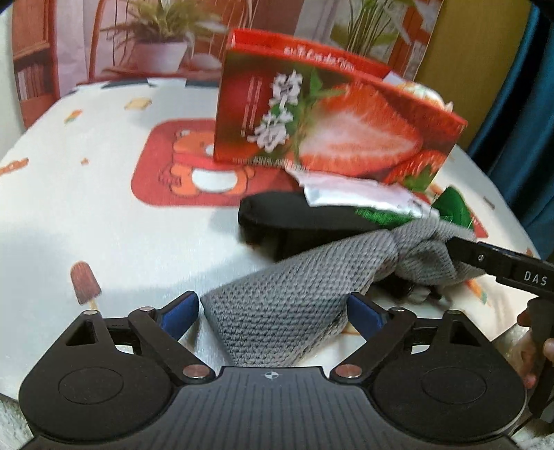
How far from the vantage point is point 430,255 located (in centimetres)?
16.6

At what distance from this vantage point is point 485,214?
0.37m

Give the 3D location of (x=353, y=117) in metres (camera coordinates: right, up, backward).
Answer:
(0.085, 0.118, -0.242)

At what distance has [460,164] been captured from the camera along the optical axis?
19.79 inches

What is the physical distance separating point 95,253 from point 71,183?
4.29 inches

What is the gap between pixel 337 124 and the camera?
0.813 feet

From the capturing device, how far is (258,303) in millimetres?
135

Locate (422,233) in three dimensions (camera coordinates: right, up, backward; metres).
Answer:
(0.110, -0.002, -0.167)

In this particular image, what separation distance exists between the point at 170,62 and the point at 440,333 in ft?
2.50

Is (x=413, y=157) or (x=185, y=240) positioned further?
(x=413, y=157)

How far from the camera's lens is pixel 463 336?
0.230 ft

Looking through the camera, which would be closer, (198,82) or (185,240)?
(185,240)

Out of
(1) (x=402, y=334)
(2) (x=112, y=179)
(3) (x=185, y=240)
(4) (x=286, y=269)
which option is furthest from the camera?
(2) (x=112, y=179)

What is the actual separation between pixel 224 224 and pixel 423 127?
0.826 ft

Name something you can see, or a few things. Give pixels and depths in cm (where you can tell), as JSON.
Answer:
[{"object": "red strawberry box", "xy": [329, 124], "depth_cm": 24.8}, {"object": "round table", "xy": [87, 214], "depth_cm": 19.2}, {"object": "blue curtain", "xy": [533, 121]}, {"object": "grey knitted cloth", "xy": [294, 304], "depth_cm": 13.5}]

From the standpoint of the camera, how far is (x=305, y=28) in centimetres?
52.6

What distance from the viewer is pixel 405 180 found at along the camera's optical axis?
1.037ft

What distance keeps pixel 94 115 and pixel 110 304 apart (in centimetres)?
33.4
